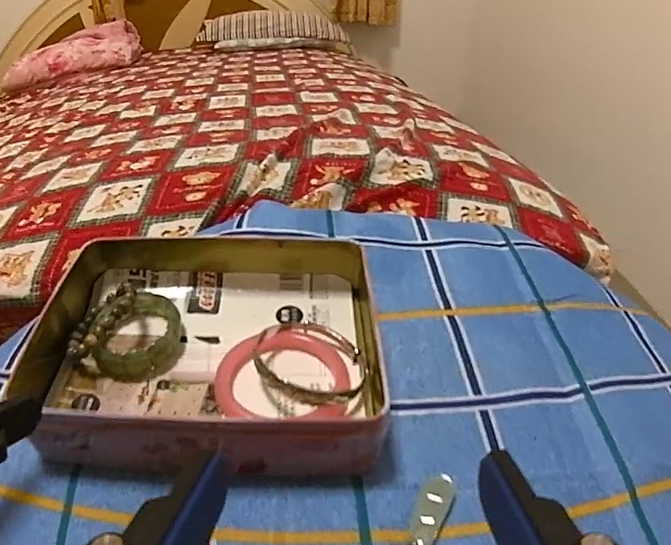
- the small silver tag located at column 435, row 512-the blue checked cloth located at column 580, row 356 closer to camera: The small silver tag.
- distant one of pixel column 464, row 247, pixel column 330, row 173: Pixel column 330, row 173.
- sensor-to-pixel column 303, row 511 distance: 19.1cm.
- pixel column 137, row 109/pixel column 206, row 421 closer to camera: Pixel column 206, row 421.
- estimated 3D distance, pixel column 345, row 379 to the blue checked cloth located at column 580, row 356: 16.6cm.
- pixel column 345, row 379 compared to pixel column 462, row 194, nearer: Pixel column 345, row 379.
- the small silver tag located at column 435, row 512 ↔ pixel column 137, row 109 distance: 93.8cm.
